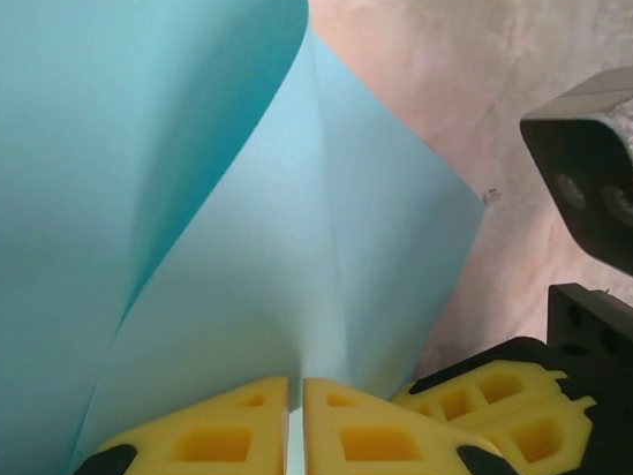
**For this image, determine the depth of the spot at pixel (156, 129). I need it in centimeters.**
The depth is 6.6 centimeters.

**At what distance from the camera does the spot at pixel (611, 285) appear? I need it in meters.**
About 0.331 meters from the camera.

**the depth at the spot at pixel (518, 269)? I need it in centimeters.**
Its depth is about 19.1 centimeters.

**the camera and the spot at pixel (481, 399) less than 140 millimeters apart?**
Yes

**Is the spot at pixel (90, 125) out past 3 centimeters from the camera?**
Yes

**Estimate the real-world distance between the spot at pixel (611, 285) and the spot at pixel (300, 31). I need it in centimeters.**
roughly 33.6 centimeters

